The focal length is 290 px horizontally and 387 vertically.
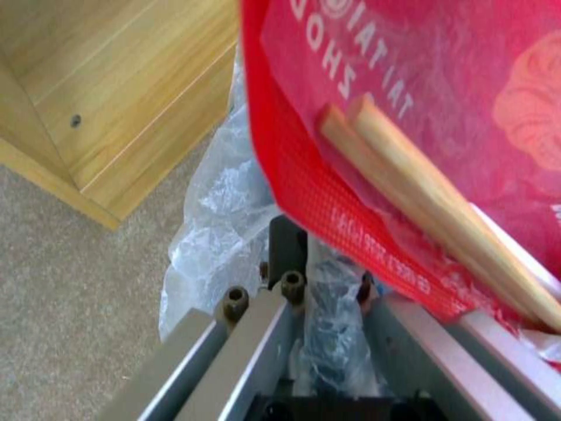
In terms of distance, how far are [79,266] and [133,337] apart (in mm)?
111

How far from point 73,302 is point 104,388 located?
0.098 meters

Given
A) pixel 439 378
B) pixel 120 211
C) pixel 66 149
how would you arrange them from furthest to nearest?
pixel 120 211 → pixel 66 149 → pixel 439 378

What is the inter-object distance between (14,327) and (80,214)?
13.4 centimetres

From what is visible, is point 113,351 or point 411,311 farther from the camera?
point 113,351

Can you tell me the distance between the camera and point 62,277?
38.7 centimetres

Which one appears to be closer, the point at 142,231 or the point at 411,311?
the point at 411,311

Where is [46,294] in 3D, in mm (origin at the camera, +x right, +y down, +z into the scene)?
(-316, 84, 382)

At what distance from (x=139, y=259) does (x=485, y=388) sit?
16.02 inches

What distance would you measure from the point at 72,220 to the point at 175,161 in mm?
160

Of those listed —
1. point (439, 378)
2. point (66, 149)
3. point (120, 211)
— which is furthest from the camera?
point (120, 211)

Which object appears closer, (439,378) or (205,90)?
(439,378)

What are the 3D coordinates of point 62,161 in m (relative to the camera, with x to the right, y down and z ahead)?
(-0.243, -0.043, 0.316)

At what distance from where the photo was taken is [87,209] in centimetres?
34.3

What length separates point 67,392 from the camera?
355mm

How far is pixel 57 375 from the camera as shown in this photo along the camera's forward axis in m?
0.359

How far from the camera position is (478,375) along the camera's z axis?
68 mm

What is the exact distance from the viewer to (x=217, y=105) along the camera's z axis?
42.3 centimetres

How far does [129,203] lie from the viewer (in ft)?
1.293

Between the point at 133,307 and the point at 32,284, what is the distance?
0.480 feet

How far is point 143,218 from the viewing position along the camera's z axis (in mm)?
405

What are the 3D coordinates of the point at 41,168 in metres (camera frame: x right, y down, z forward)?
(-0.227, -0.032, 0.269)

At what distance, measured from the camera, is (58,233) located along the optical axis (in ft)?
1.316
